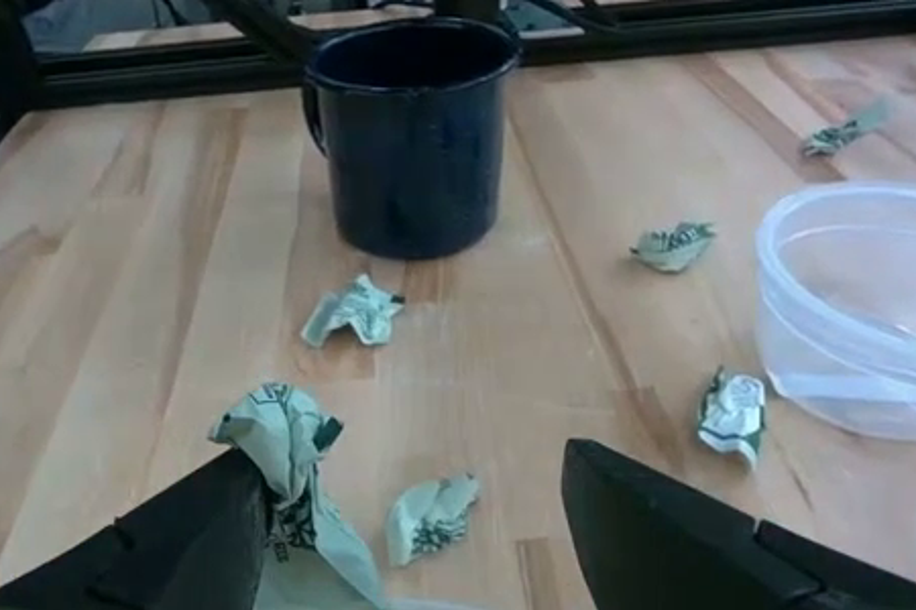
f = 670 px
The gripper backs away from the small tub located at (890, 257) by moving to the left.
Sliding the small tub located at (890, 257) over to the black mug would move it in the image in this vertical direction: up.
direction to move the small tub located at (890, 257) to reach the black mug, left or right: left
